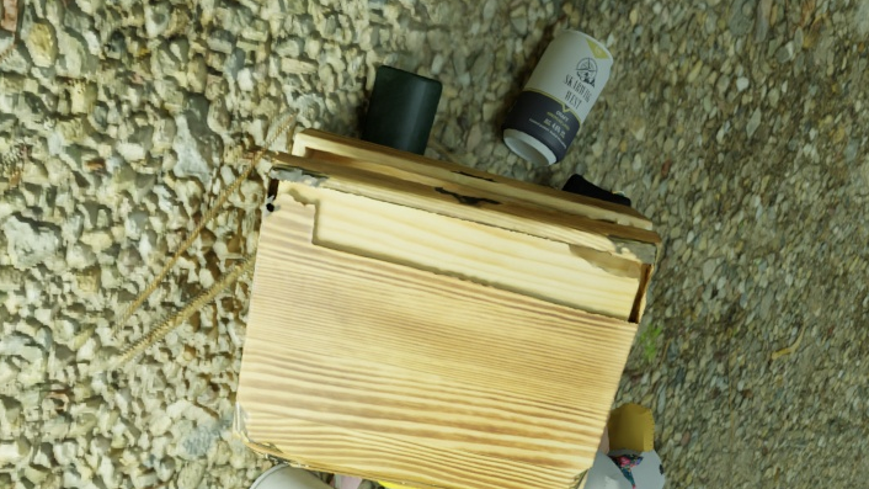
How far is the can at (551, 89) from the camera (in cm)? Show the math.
Edges: (591, 35), (520, 157)
Physical size ≈ 13.1 cm
Size in pixels = √((591 − 520)² + (157 − 35)²) = 141 px
Focal length ≈ 1130 px
Distance from the camera = focal length × physical size / size in pixels = 1130 × 13.1 / 141 = 105.0 cm
